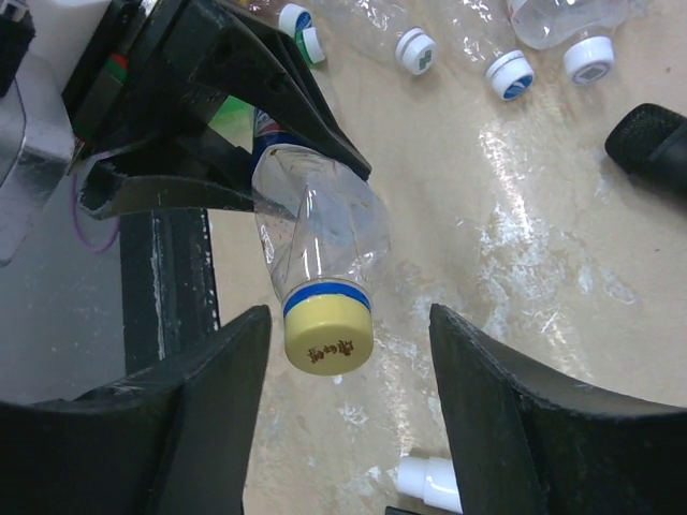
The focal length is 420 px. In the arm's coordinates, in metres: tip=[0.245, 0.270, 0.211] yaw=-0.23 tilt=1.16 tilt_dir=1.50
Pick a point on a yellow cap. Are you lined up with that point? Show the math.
Yellow cap: pixel (327, 336)
Going straight down, the gripper lands at: (348, 314)
Offset right in the picture ≈ 0.000 m
Offset up in the picture ≈ -0.008 m
Picture right, in the arm's axes = (cos(yaw), sin(yaw)) = (cos(-0.23), sin(-0.23)) = (0.974, -0.228)
Picture up, in the arm's axes = (-sin(yaw), cos(yaw)) = (0.228, 0.974)
Move = offset right * picture right + offset up * picture up = 0.000 * (0.974, -0.228) + (-0.008) * (0.228, 0.974) = (-0.002, -0.008) m
Goal = tip + move = (0.245, 0.270) + (-0.002, -0.008) = (0.243, 0.262) m
Distance to move = sqrt((-0.002)^2 + (-0.008)^2) = 0.008 m
Lined up (within 0.02 m)? 0.008 < 0.02, so yes
